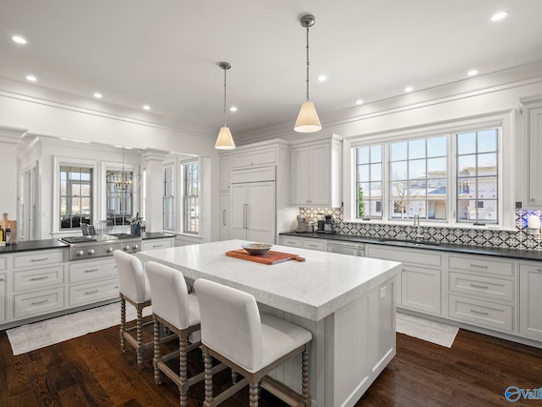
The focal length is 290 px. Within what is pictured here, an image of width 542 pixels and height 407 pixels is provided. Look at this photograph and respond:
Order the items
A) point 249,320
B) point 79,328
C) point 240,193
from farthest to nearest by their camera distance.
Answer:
point 240,193
point 79,328
point 249,320

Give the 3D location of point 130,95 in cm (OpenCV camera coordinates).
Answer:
(-203, -155, 407)

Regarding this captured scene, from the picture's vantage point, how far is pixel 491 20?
2545 millimetres

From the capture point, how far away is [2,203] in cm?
347

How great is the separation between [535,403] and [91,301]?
4657 millimetres

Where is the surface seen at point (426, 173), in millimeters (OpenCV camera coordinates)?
(2196, -420, 4217)

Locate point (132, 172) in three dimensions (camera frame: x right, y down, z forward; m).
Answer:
(-3.48, -0.79, 7.09)

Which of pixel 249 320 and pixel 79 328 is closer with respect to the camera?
pixel 249 320

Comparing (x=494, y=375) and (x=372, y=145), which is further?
(x=372, y=145)

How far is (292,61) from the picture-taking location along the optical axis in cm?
320

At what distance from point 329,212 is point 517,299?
2.67m

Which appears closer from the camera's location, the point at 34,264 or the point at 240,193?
the point at 34,264

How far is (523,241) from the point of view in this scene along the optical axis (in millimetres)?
3467

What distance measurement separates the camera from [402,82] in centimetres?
379

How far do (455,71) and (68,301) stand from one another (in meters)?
5.54

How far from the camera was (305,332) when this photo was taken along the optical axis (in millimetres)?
1811

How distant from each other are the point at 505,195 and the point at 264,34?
3.31 meters

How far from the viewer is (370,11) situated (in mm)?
2412

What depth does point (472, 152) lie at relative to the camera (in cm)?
385

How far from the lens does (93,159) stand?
6.36 m

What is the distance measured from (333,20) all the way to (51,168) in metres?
6.04

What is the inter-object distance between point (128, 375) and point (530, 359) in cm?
361

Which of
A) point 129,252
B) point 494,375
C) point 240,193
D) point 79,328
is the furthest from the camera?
point 240,193
